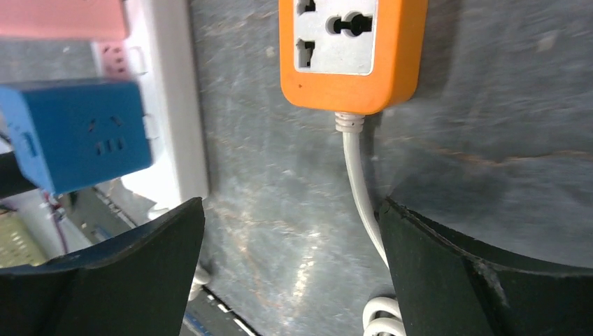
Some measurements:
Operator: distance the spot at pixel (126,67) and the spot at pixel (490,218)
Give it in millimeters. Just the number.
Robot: 221
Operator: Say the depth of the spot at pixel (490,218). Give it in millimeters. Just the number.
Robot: 126
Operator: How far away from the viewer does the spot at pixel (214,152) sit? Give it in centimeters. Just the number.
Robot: 21.8
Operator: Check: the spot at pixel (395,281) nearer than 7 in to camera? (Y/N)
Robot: Y
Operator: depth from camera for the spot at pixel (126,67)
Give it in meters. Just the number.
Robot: 0.195
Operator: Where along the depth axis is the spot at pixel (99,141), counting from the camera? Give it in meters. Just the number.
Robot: 0.180
